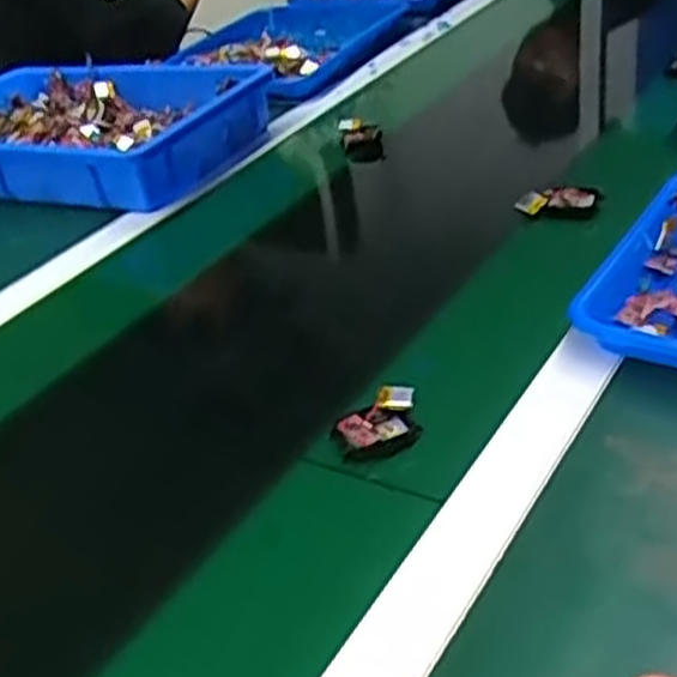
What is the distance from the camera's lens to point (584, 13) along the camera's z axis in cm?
182.3

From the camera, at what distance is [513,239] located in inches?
31.55

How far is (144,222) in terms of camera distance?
2.745 ft

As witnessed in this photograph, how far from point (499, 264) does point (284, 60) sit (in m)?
0.453

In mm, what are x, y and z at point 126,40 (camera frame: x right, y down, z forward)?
(-268, -377, 1213)

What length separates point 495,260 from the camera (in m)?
0.827

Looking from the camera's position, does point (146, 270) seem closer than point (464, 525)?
No

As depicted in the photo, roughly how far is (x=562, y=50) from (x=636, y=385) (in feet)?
4.930

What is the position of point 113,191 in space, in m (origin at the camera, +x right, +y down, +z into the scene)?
(-0.202, -0.132, 0.856)

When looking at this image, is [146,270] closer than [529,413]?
No

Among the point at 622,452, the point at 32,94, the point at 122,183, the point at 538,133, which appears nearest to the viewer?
the point at 622,452

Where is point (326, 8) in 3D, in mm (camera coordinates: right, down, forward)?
(-17, -479, 1394)

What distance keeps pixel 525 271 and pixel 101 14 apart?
686 millimetres

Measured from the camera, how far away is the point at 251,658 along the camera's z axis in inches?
17.31

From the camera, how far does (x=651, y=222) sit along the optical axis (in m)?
0.670

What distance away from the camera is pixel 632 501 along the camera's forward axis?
477 millimetres

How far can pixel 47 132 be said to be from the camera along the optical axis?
1000mm

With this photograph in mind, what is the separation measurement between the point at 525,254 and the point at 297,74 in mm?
444

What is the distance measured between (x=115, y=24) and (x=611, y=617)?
1.028m

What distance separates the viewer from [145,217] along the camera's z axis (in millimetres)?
839

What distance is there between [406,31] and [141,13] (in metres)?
0.347

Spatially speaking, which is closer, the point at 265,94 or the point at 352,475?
the point at 352,475

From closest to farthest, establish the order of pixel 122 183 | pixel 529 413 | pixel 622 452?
1. pixel 622 452
2. pixel 529 413
3. pixel 122 183
